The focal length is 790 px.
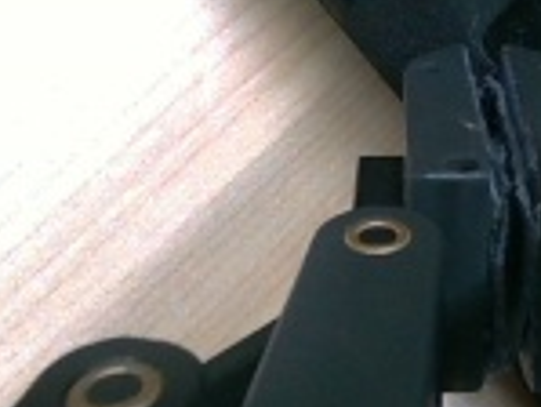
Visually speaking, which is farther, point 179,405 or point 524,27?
point 524,27

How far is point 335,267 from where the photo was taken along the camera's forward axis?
74mm

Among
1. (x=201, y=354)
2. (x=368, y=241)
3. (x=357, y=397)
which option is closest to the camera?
(x=357, y=397)

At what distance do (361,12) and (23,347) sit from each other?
6.3 cm

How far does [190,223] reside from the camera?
0.119 m

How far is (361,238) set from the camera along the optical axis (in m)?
0.080

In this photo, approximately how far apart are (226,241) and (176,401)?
57 millimetres

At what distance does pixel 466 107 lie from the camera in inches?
3.65

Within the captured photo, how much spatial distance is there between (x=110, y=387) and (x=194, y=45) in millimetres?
71

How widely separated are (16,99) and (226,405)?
0.228 ft

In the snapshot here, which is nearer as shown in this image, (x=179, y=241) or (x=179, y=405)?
(x=179, y=405)

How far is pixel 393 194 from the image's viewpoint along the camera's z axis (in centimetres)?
9.4

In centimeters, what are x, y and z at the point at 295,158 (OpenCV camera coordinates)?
(0.4, -0.7, 12.3)

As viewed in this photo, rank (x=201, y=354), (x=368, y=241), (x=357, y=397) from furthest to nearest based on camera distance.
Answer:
(x=201, y=354)
(x=368, y=241)
(x=357, y=397)

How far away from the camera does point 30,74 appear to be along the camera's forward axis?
0.123m

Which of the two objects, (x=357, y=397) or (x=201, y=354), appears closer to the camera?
(x=357, y=397)

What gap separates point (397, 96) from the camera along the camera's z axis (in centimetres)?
11.7

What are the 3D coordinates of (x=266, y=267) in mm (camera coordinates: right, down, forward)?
(0, 9, 118)

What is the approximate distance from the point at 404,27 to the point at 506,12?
20 mm

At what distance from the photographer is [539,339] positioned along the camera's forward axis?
85mm

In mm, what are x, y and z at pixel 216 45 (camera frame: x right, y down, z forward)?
(-8, -25, 127)

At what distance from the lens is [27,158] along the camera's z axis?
0.120 m
